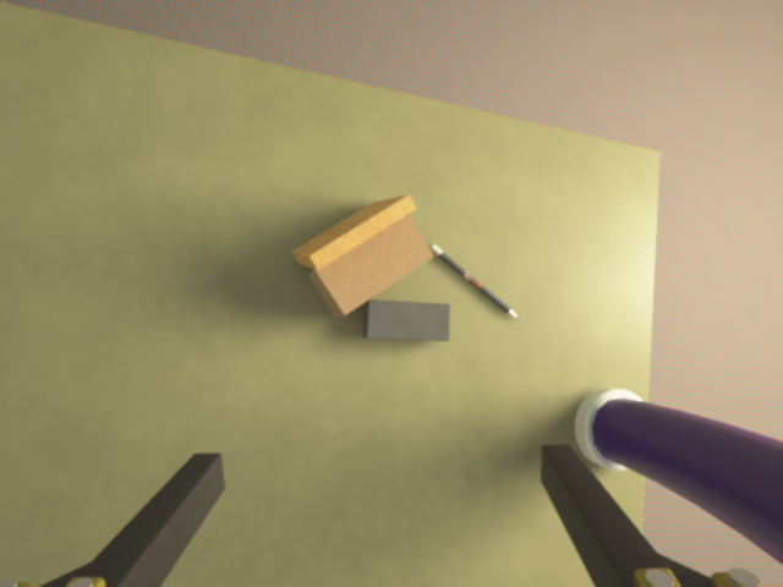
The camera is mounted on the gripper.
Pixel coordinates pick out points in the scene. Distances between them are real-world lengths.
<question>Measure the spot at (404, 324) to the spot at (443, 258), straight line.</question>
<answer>approx. 3.6 inches</answer>
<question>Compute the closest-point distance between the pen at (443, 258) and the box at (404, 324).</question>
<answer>approx. 1.6 inches</answer>
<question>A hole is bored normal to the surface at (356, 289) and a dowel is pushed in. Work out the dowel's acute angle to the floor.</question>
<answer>approx. 90°</answer>
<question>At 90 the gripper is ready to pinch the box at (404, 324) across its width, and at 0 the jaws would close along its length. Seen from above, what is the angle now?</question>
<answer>approx. 4°</answer>
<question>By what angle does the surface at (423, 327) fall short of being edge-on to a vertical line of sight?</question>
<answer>approx. 90°</answer>
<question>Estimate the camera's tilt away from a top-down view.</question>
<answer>approx. 14°</answer>
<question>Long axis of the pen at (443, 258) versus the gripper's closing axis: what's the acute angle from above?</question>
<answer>approx. 39°</answer>
